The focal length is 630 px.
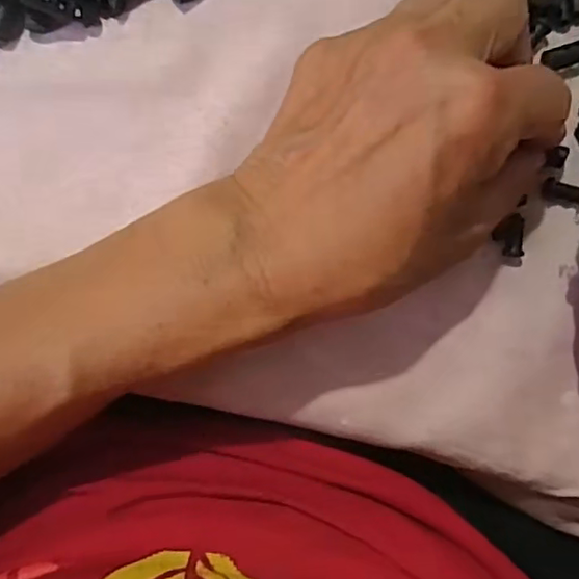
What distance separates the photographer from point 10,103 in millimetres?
240

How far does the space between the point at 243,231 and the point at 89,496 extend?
12.2 centimetres

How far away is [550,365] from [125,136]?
187 mm

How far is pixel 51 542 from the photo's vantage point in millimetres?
223

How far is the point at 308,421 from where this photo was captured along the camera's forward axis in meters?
0.246

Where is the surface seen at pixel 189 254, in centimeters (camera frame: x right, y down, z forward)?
(-2.9, -1.1, 19.0)

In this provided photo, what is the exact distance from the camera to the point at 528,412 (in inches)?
9.66

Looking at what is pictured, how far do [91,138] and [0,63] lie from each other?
0.143 ft

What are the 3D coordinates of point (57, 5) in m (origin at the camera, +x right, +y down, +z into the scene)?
(-0.083, -0.103, 0.231)

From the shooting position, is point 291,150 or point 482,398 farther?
point 482,398

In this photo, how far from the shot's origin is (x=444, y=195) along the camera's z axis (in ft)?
0.587

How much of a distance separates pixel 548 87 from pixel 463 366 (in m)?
0.109

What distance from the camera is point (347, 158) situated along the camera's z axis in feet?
0.597

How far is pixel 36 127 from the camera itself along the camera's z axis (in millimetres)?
240

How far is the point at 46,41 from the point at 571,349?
0.774 feet

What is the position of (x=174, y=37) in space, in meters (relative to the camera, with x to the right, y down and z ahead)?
(-0.044, -0.097, 0.242)

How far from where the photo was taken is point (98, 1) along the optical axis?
236 millimetres

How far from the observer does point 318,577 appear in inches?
8.63

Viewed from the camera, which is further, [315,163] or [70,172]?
[70,172]
